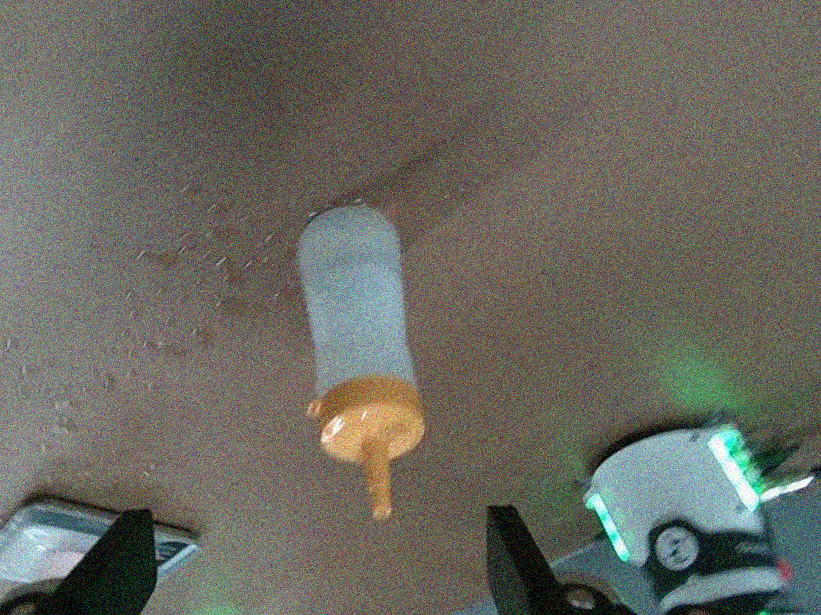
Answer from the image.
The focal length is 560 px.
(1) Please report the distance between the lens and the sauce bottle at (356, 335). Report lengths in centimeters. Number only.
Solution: 30.9
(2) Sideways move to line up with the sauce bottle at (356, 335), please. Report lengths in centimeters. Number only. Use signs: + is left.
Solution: -1.1
